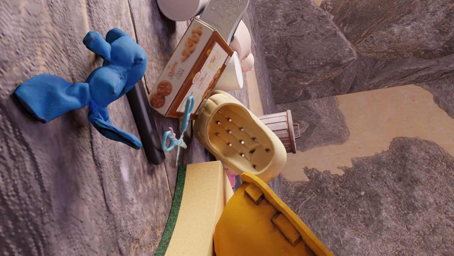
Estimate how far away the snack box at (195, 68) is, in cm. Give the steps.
Opposite edges: (216, 30), (166, 117)
Physical size across the view ≈ 16.1 cm
Apparent size = √((216 − 166)² + (117 − 30)²) = 100 px
Focal length ≈ 330 px
Depth = focal length × physical size / apparent size = 330 × 16.1 / 100 = 53.1 cm
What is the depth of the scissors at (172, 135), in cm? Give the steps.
Opposite edges: (194, 97), (164, 152)
Physical size across the view ≈ 9.8 cm
Apparent size = √((194 − 164)² + (152 − 97)²) = 63 px
Depth = focal length × physical size / apparent size = 330 × 9.8 / 63 = 51.3 cm
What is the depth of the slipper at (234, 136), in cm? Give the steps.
Opposite edges: (203, 107), (279, 173)
Physical size across the view ≈ 18.1 cm
Apparent size = √((279 − 203)² + (173 − 107)²) = 101 px
Depth = focal length × physical size / apparent size = 330 × 18.1 / 101 = 59.1 cm
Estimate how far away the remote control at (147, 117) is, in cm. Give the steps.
Opposite edges: (133, 86), (159, 164)
Physical size across the view ≈ 11.4 cm
Apparent size = √((159 − 133)² + (164 − 86)²) = 82 px
Depth = focal length × physical size / apparent size = 330 × 11.4 / 82 = 45.9 cm
